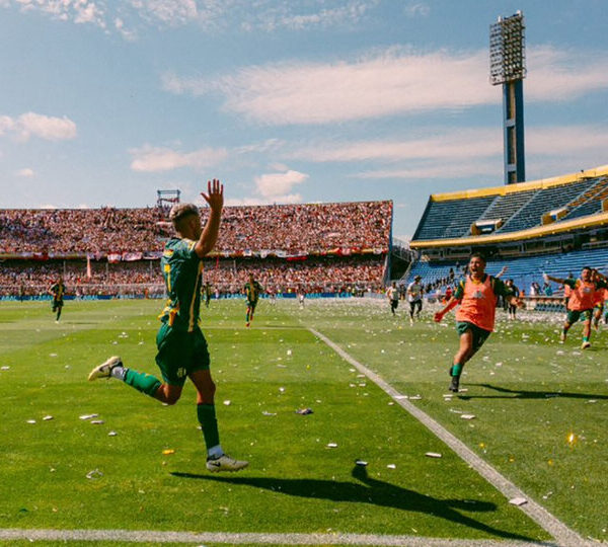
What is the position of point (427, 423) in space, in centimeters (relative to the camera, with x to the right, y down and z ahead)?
(136, 167, 657)

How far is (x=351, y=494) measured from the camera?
4387mm

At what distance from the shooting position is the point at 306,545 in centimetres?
351

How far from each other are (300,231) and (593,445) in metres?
74.6

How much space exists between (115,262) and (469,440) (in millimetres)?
77864

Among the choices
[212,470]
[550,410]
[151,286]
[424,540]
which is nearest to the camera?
[424,540]

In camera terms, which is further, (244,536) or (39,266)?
(39,266)

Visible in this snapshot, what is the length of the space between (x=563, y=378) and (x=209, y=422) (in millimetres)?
7086

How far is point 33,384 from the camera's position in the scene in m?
9.34

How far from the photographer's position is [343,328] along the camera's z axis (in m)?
21.2

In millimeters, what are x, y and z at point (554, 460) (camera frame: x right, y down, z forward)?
(2197, 1638, 5199)

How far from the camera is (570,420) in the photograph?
6.73 m

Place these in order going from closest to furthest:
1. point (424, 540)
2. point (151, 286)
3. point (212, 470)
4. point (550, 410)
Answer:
point (424, 540), point (212, 470), point (550, 410), point (151, 286)

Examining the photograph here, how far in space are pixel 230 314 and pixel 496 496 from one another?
2821 centimetres

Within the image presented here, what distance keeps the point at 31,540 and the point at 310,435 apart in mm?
3060

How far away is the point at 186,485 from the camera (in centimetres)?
455

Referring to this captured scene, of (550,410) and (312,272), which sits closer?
(550,410)

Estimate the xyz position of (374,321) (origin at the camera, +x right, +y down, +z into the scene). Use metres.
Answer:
(2.97, 2.03, 25.02)

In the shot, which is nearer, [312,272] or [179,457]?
[179,457]

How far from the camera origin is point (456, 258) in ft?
217

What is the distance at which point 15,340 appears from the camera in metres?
17.0

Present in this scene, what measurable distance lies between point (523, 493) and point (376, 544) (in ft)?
4.77

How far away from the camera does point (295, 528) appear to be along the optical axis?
12.4 feet
